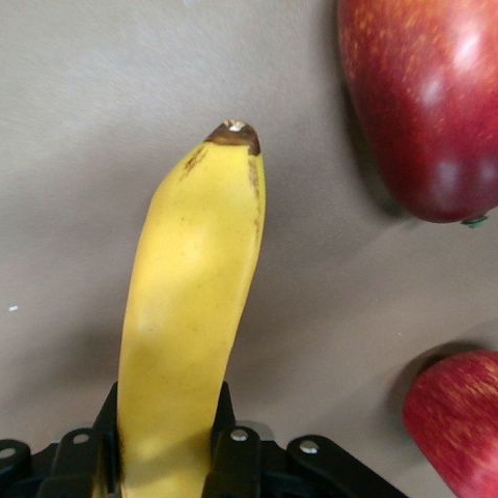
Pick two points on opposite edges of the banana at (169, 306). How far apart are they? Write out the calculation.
Physical size ≈ 3.3 cm
Edges: (128, 297), (238, 322)
Size in pixels = sqrt((238 - 128)^2 + (322 - 297)^2) = 113 px
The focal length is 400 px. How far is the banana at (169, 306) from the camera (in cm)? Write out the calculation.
Distance from the camera = focal length * physical size / size in pixels = 400 * 3.3 / 113 = 11.7 cm
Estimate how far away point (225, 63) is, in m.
0.16
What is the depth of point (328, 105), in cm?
16.8
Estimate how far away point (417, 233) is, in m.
0.19
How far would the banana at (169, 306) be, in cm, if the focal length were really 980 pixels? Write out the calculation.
Distance from the camera = focal length * physical size / size in pixels = 980 * 3.3 / 113 = 28.6 cm
